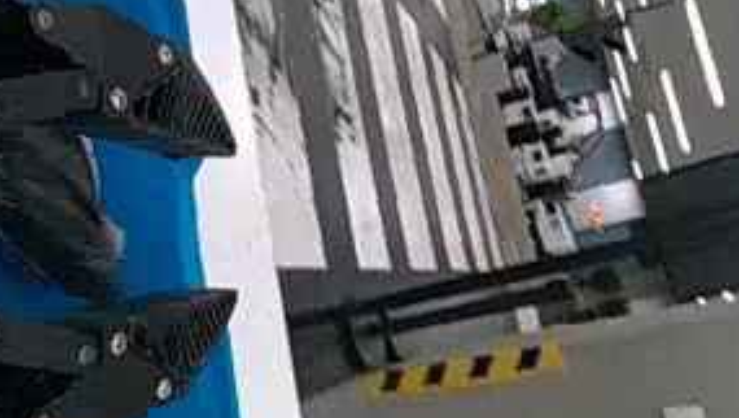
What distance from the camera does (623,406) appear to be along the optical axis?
1952 millimetres

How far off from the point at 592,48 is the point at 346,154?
4948 millimetres

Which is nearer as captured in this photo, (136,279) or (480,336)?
(136,279)

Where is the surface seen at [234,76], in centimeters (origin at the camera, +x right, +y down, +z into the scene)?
(-11.6, -11.5, 50.3)

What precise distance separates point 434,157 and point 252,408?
4.179m

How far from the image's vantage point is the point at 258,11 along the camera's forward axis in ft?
7.461

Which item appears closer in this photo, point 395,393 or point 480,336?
point 395,393

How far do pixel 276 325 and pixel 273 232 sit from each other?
5.049 feet

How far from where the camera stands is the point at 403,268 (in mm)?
3144

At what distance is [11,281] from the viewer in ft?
0.894

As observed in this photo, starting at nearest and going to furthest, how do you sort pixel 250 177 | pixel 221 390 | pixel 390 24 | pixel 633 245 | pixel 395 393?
pixel 221 390
pixel 250 177
pixel 633 245
pixel 395 393
pixel 390 24

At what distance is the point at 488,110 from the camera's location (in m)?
7.651

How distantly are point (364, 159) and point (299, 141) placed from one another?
0.718 metres

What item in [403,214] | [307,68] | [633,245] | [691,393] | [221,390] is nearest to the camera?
[221,390]

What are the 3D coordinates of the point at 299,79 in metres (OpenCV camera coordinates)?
(-0.299, -0.562, 2.486)

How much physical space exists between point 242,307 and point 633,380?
75.92 inches

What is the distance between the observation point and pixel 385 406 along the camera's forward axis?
2.311m

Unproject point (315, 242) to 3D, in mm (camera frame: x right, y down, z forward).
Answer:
(-210, 134, 2251)

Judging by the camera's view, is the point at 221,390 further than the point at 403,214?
No

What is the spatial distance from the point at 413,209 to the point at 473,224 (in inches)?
73.08

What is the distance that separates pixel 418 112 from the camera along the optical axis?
14.329 feet

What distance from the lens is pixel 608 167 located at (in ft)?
32.960

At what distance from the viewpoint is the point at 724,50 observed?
202.66 inches
